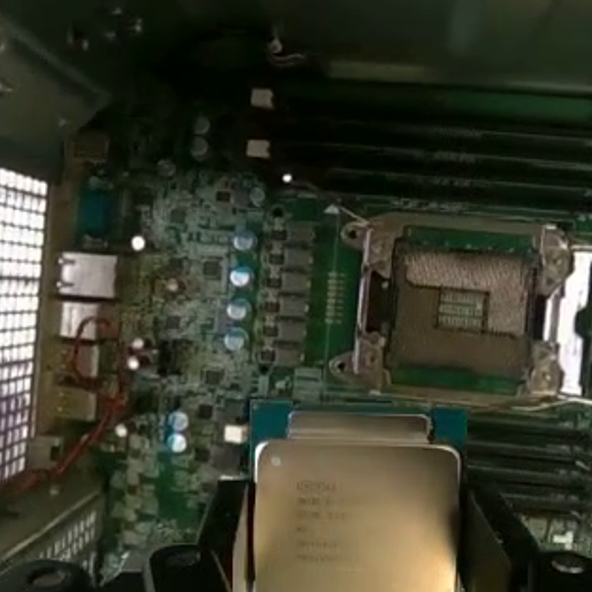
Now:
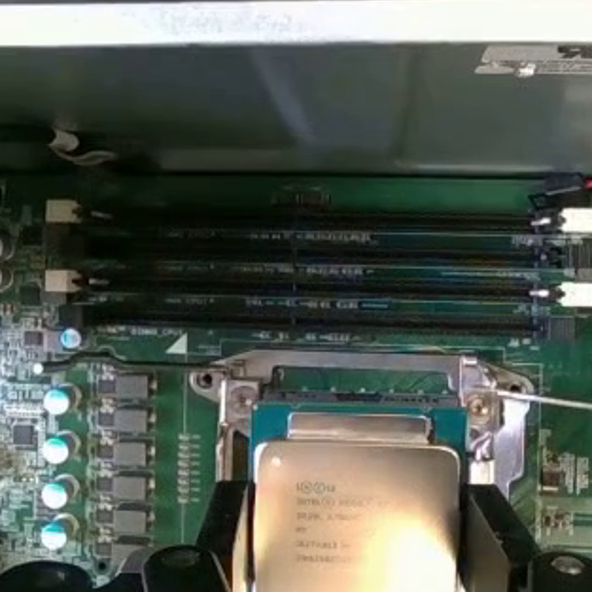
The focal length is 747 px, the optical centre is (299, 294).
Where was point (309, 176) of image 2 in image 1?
[439, 89]
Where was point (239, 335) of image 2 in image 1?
[380, 201]
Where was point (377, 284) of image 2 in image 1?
[485, 170]
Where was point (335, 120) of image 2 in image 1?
[490, 30]
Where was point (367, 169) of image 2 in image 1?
[484, 84]
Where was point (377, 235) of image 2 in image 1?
[487, 133]
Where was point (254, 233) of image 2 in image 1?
[396, 127]
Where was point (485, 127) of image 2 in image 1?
[587, 43]
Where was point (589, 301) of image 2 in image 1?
out of view
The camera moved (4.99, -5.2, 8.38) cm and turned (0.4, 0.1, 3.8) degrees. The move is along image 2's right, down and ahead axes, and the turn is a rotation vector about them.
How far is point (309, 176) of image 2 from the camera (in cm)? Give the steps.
Same point in image 1: (439, 89)
Lens distortion: small
Without the rotation = (439, 89) rotated by (-0.4, -0.1, -3.8) degrees = (424, 86)
Parallax in x = 424 - 309 = 115 px
Pixels from centre = 424 - 299 = 125 px
Depth = (focal length * move right - pixels from centre * move ahead) / parallax = (747 * 4.99 - 125 * 8.38) / 115 = (3727.53 - 1047.5) / 115 = 2680.03 / 115 = 23.3 cm
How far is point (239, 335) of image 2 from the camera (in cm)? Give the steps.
Same point in image 1: (380, 201)
Lens distortion: small
Without the rotation = (380, 201) rotated by (-0.4, -0.1, -3.8) degrees = (372, 201)
Parallax in y = 201 - 335 = -134 px
Pixels from centre = 201 - 294 = -93 px
Depth = (focal length * move down - pixels from centre * move ahead) / parallax = (747 * (-5.2) - (-93) * 8.38) / (-134) = (-3884.4 - (-779.34)) / (-134) = -3105.06 / (-134) = 23.2 cm
